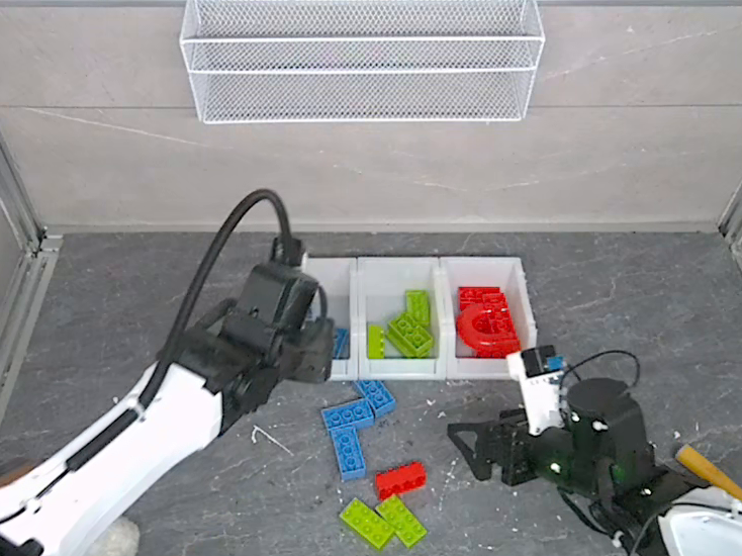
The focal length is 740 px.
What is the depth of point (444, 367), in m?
1.012
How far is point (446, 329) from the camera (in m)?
1.011
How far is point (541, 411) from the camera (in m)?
0.795
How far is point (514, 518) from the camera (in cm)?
91.5
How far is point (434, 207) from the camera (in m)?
1.227
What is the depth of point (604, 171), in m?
1.181
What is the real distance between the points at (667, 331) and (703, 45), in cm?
40.9
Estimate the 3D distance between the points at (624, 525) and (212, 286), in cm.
71.5
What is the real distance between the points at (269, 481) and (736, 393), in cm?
66.3
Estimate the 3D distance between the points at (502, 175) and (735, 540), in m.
0.736
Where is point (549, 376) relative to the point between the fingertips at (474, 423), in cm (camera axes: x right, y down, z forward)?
6.4, -6.7, -9.7
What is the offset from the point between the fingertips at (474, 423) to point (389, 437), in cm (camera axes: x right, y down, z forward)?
-9.7, 3.6, 9.8
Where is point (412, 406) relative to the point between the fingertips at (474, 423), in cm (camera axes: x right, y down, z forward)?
-6.2, 0.2, 13.7
